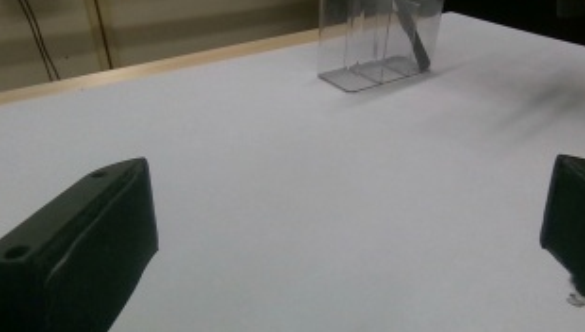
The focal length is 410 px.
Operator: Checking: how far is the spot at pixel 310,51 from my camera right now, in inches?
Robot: 20 inches
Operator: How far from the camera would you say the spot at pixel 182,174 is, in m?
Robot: 0.29 metres
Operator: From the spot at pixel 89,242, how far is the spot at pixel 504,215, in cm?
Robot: 26 centimetres
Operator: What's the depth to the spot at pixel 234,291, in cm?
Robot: 21 centimetres
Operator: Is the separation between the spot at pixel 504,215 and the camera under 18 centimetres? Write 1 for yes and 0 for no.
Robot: 0
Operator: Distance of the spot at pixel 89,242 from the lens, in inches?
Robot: 3 inches
